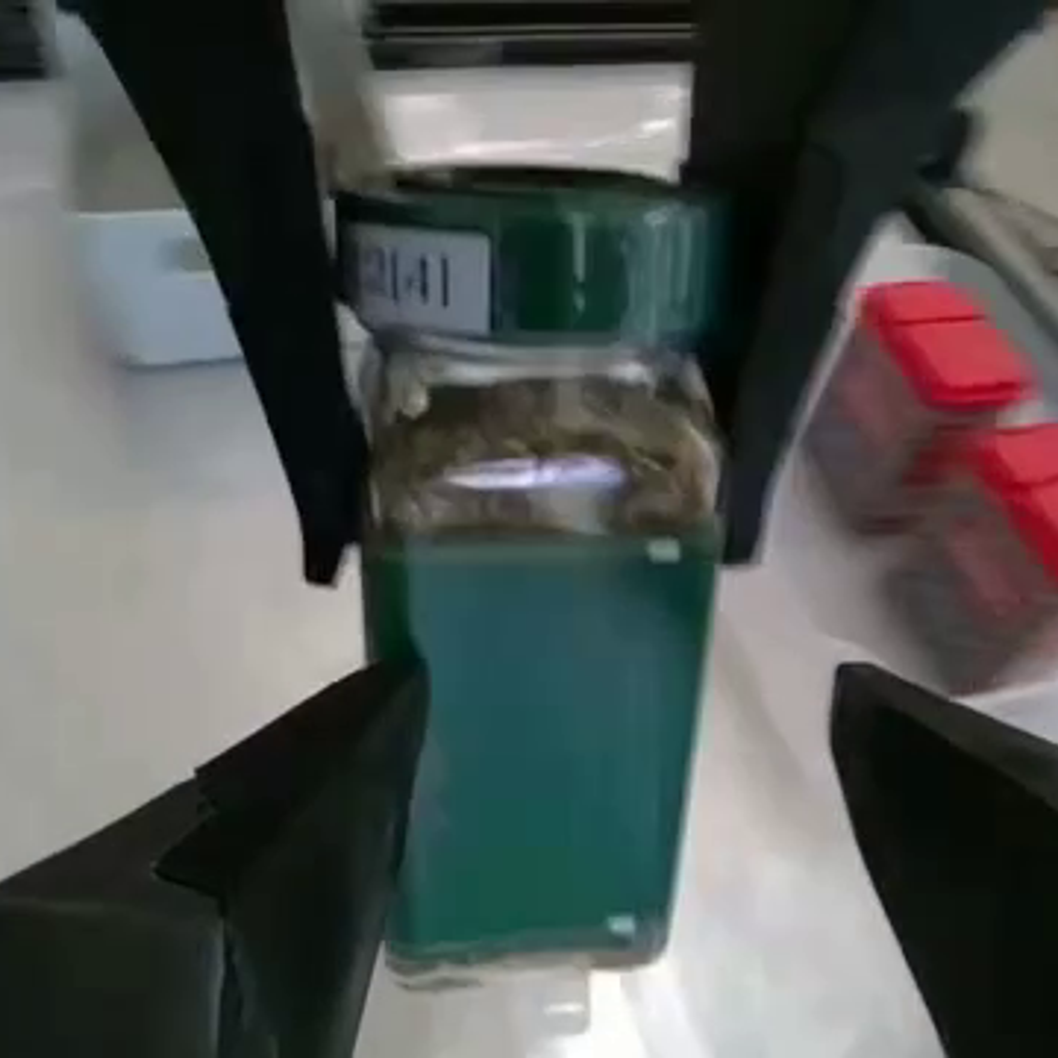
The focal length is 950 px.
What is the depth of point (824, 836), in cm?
32.0
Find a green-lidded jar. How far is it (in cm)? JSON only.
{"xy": [530, 274], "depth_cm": 9.5}
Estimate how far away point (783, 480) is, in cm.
41.9
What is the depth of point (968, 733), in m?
0.084
